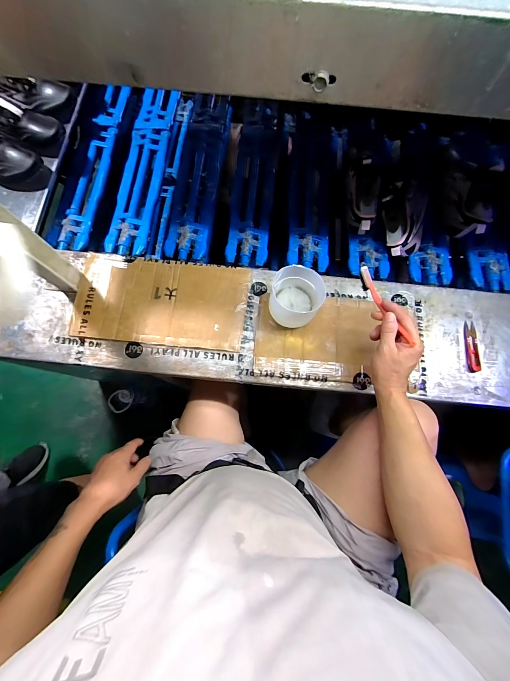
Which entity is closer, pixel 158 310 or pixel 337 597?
pixel 337 597

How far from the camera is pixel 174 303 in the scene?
1.805ft

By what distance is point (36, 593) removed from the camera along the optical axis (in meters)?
0.343

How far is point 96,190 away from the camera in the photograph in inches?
26.53

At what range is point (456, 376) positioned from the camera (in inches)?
20.94

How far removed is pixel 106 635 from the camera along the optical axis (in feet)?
0.599

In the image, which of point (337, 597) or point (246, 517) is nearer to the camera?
point (337, 597)

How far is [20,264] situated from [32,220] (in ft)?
1.513

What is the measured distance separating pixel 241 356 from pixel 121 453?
28.1 centimetres

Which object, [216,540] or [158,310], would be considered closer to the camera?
[216,540]

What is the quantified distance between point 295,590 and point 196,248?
1.939ft

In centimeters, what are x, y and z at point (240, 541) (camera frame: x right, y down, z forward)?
(-1.6, 20.9, 28.8)

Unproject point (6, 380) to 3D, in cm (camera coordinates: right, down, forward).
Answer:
(-105.7, 16.8, 117.6)

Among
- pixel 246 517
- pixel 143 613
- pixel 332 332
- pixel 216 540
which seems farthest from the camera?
pixel 332 332

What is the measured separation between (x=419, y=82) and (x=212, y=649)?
0.495 m

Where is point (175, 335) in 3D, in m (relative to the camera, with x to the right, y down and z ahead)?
(-0.153, -0.010, 0.533)

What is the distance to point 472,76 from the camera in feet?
0.877

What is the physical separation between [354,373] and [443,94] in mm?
396

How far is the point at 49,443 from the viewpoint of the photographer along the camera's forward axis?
1140mm

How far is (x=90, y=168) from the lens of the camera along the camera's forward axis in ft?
2.285

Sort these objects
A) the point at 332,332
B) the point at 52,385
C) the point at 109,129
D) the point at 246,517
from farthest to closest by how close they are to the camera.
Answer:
the point at 52,385
the point at 109,129
the point at 332,332
the point at 246,517

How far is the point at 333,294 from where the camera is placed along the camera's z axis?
566mm

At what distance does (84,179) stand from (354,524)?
0.939 meters
